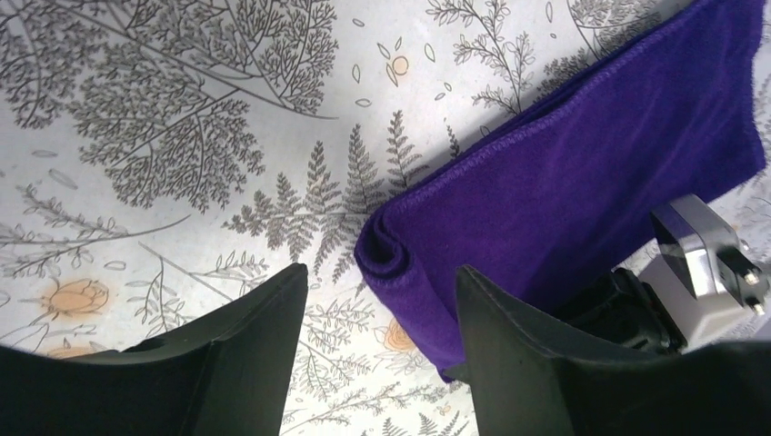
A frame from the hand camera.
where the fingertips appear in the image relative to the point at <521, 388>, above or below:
above
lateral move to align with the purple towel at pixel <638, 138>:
15 cm to the right
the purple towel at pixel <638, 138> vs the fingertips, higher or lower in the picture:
higher
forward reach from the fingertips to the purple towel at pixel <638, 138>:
10 cm
